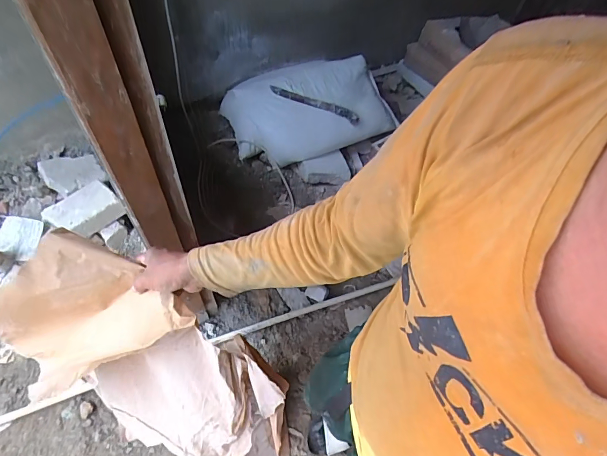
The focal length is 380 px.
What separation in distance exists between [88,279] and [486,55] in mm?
555

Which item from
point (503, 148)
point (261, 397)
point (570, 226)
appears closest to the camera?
point (570, 226)

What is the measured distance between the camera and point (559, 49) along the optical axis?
20.4cm

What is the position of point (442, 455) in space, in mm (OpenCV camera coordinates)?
(108, 176, 291)

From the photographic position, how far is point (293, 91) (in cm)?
152.6

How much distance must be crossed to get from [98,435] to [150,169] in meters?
0.92

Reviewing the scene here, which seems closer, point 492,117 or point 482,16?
point 492,117

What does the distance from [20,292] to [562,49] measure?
67.2cm

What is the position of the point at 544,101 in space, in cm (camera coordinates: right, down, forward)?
(13.1, -6.9, 20.5)

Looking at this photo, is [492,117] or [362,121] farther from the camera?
[362,121]

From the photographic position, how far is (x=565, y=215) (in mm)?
187

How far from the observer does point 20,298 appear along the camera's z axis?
54.7 cm

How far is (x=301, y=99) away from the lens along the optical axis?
5.022 ft

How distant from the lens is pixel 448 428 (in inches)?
11.19

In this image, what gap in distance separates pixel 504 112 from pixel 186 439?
22.61 inches

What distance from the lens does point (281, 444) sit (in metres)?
1.10

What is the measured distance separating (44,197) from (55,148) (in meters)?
0.20

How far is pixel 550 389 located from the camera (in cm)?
19.7

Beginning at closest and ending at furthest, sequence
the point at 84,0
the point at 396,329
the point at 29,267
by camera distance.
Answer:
the point at 396,329
the point at 84,0
the point at 29,267

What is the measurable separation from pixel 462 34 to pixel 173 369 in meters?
2.10

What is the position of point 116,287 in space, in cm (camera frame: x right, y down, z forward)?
(-28.0, 8.9, 56.1)

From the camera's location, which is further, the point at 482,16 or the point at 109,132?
the point at 482,16

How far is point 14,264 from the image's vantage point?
1367 mm
